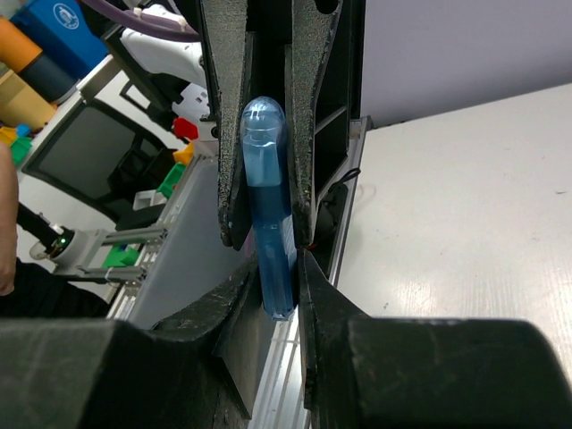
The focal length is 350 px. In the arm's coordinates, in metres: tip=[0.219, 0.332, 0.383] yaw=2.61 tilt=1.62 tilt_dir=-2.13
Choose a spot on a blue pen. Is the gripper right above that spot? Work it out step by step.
Blue pen: at (263, 124)
Where the gripper would land: below the picture
Offset right in the picture: about 0.030 m
Offset up in the picture: about -0.007 m, after correcting for the viewing angle (in raw pixels, the point is above the landing spot)
Picture right, in the arm's axes = (cos(yaw), sin(yaw)) = (cos(2.61), sin(2.61)) = (-0.862, 0.507)
Picture up, in the arm's axes = (-sin(yaw), cos(yaw)) = (-0.507, -0.862)
Move = offset right * picture right + offset up * picture up = 0.030 * (-0.862, 0.507) + (-0.007) * (-0.507, -0.862) = (-0.022, 0.021) m
Goal = tip + move = (0.219, 0.332) + (-0.022, 0.021) = (0.197, 0.353) m
Distance to move = sqrt((-0.022)^2 + 0.021^2) = 0.030 m
Lined up (within 0.02 m)? 0.030 >= 0.02, so no
